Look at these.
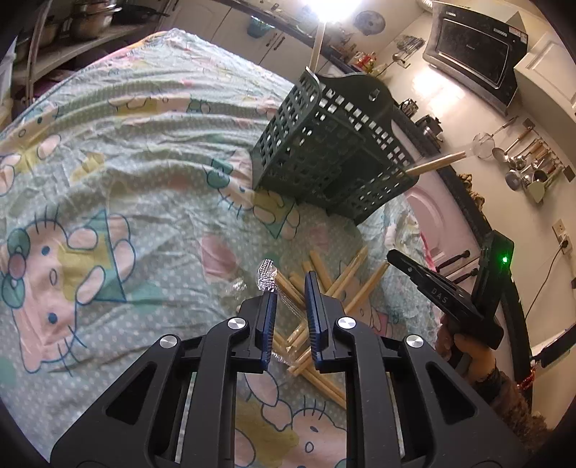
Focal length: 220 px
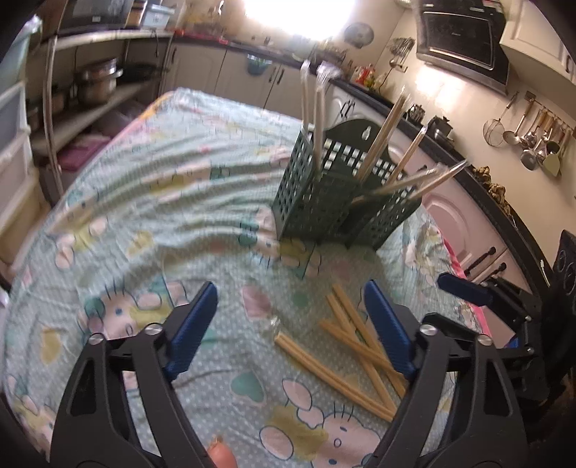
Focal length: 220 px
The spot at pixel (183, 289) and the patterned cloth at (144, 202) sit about 128 mm from each other.
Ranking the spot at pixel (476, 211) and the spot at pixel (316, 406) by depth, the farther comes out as the spot at pixel (476, 211).
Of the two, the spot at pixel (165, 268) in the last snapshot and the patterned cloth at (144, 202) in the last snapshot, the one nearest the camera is the spot at pixel (165, 268) in the last snapshot.
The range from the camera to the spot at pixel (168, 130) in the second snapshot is 360 mm.
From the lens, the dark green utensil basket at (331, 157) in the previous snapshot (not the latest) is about 205 mm away.
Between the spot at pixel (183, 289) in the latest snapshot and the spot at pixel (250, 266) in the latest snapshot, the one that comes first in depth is the spot at pixel (183, 289) in the latest snapshot.
